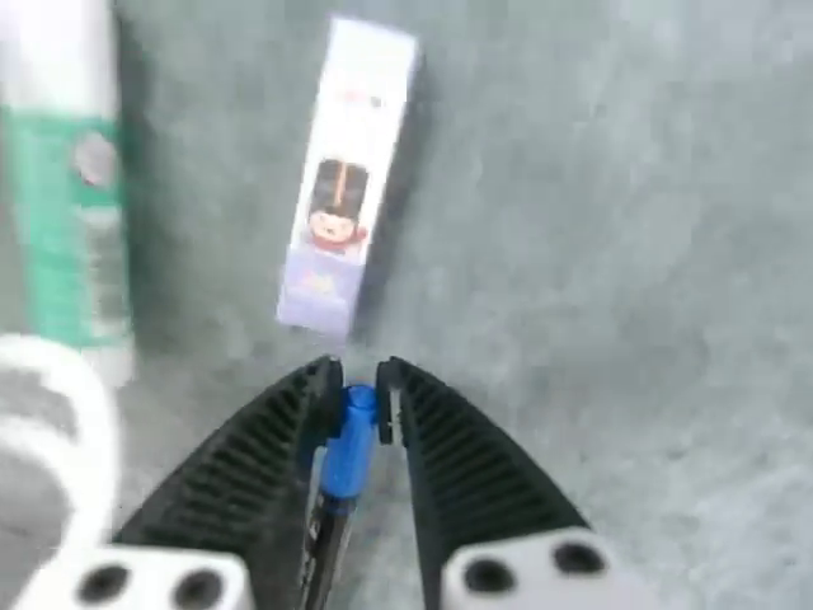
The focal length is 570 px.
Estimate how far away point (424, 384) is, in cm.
12.4
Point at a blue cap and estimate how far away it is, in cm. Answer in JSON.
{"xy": [346, 467], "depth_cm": 13.4}
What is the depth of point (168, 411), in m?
0.153
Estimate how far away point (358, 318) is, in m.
0.140
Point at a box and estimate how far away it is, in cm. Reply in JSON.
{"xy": [371, 62], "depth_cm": 10.4}
